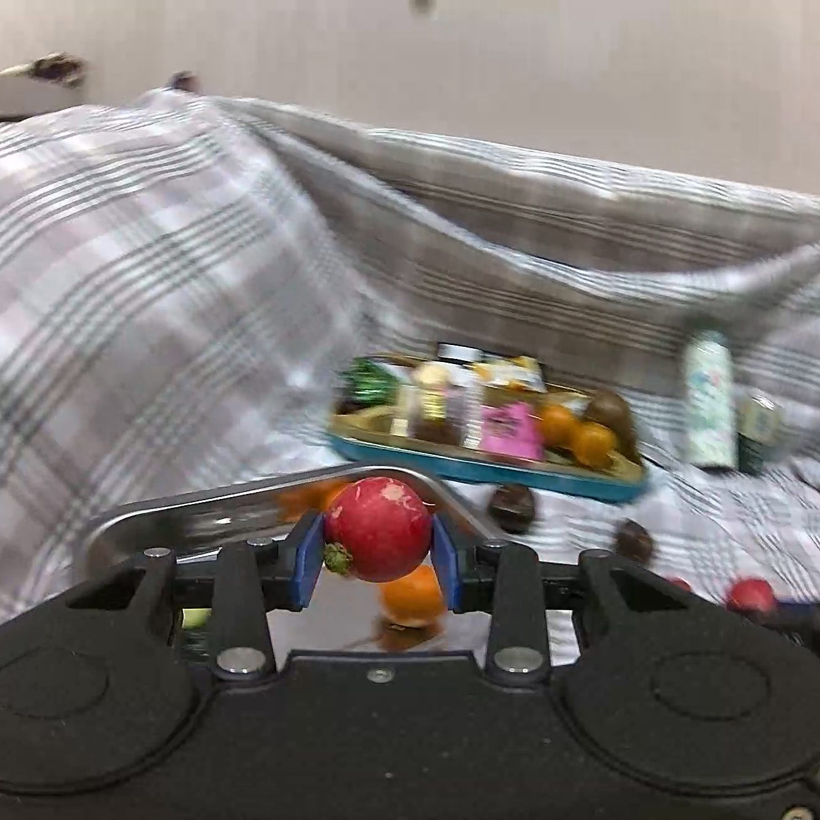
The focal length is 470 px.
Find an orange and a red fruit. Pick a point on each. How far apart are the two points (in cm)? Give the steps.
Orange: pixel (592, 442), depth ≈ 37.0 cm
Red fruit: pixel (382, 525), depth ≈ 13.5 cm
Offset in the image plane ≈ 17.8 cm
Depth offset = 37.0 − 13.5 = 23.5 cm
Straight-line distance = √(offset in the image plane² + depth offset²) = √(17.8² + 23.5²) = 29.5 cm
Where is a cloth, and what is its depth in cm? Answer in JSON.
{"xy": [119, 306], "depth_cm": 29.3}
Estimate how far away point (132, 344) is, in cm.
29.8
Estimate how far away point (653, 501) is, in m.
0.36
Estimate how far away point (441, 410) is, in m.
0.40
